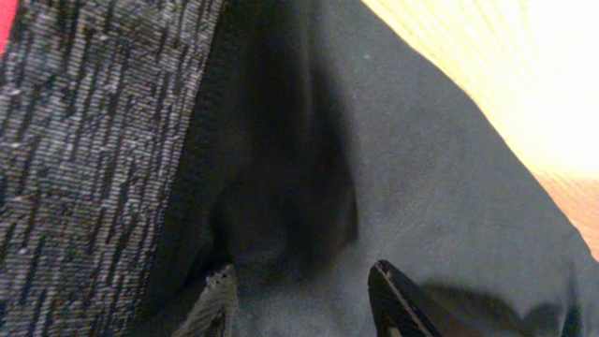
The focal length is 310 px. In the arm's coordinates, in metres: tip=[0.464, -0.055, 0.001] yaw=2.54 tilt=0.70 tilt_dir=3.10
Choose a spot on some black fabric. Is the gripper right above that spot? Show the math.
Black fabric: at (350, 168)
Where the gripper would land: (269, 257)
Gap right in the picture ~ 0.038 m
Gap up in the picture ~ 0.031 m
Picture right, in the arm's axes = (cos(yaw), sin(yaw)) = (cos(2.54), sin(2.54)) = (-0.824, 0.566)
Picture up, in the arm's axes = (-sin(yaw), cos(yaw)) = (-0.566, -0.824)
Move = gap right * picture right + gap up * picture up = 0.038 * (-0.824, 0.566) + 0.031 * (-0.566, -0.824) = (-0.049, -0.004) m
Goal = tip + move = (0.464, -0.055) + (-0.049, -0.004) = (0.415, -0.059) m
Distance to move = sqrt((-0.049)**2 + (-0.004)**2) = 0.049 m
Lined up (within 0.02 m)? 0.049 >= 0.02, so no
